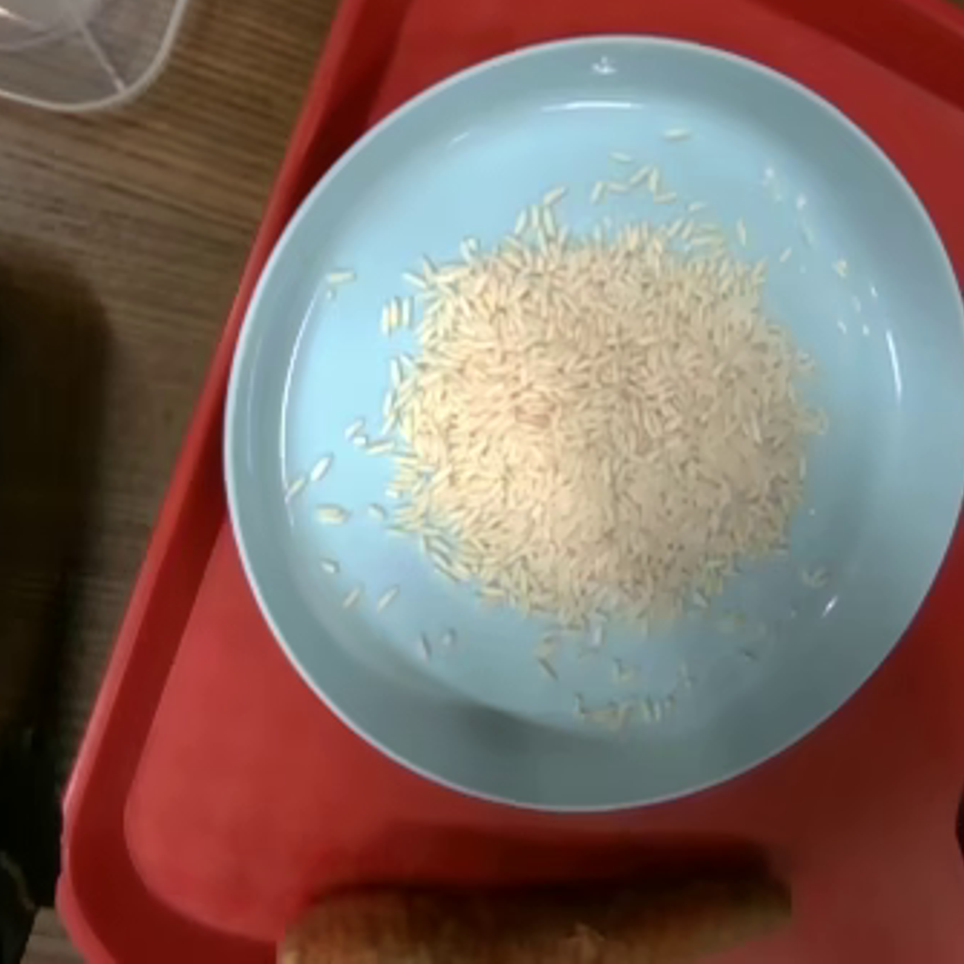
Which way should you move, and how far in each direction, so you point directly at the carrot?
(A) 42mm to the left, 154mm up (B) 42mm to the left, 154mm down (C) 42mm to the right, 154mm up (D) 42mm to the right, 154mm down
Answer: D
